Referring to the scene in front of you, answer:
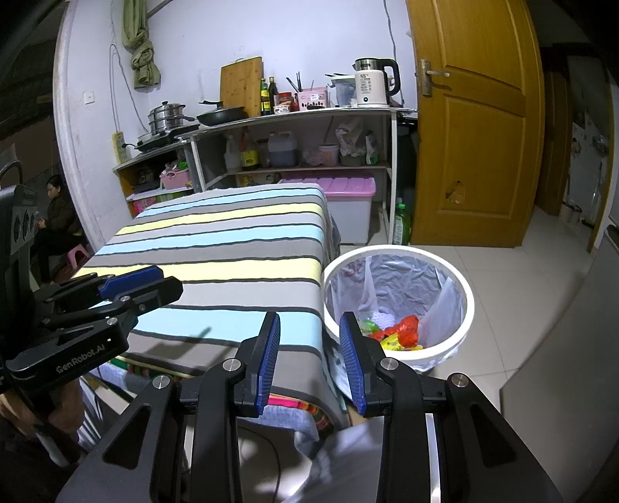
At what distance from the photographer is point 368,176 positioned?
1.280 m

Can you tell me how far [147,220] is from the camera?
1.901 feet

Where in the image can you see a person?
[57, 221]

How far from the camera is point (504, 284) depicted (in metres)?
0.911

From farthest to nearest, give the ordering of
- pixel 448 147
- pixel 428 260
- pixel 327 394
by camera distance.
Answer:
1. pixel 448 147
2. pixel 428 260
3. pixel 327 394

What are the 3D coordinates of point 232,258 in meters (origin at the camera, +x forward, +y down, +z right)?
(0.368, -0.002, -0.120)

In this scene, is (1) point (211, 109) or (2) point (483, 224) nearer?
(2) point (483, 224)

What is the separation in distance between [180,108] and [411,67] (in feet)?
4.918

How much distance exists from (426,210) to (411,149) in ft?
1.186

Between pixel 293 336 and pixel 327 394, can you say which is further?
pixel 293 336

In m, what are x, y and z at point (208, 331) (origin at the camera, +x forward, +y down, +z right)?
(0.248, 0.082, -0.114)

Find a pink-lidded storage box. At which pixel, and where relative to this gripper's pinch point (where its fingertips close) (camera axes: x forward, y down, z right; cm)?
(347, 208), offset (103.0, -28.9, 19.7)

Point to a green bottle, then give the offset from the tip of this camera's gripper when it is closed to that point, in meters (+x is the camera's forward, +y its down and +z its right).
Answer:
(402, 224), offset (1.028, -0.217, 0.491)

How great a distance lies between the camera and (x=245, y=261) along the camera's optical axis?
1.174 ft

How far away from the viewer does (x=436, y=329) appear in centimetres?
36.4

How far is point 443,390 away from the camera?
2.60 inches

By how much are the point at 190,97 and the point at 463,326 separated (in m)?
1.955

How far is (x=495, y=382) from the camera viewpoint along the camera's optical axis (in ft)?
1.815

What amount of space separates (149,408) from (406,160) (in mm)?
1369

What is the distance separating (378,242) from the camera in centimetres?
130.5
